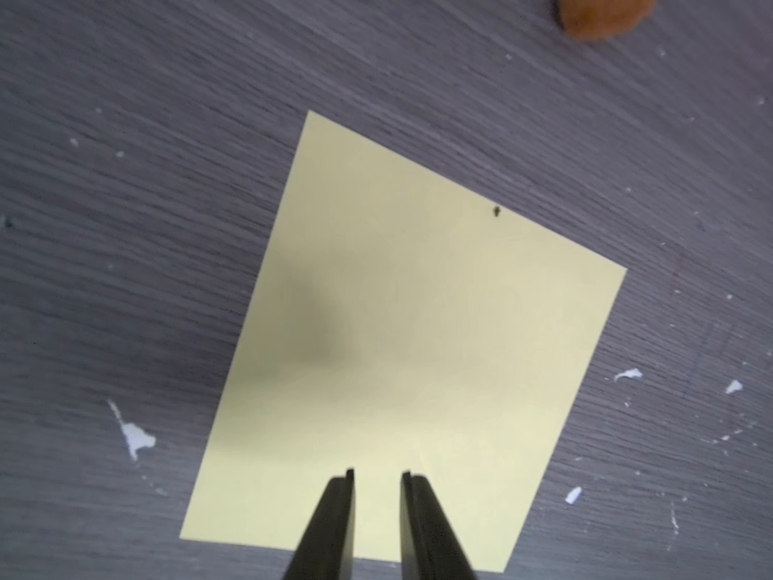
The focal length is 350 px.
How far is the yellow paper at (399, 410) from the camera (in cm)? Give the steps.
Physical span: about 14.2 cm
Edges: (355, 555), (467, 190)
Span in pixels = sqrt((467 - 355)^2 + (555 - 190)^2) = 382 px
Depth = focal length * physical span / span in pixels = 350 * 14.2 / 382 = 13.0 cm
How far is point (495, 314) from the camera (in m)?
0.139
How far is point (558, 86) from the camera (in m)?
0.129
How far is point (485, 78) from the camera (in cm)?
12.2
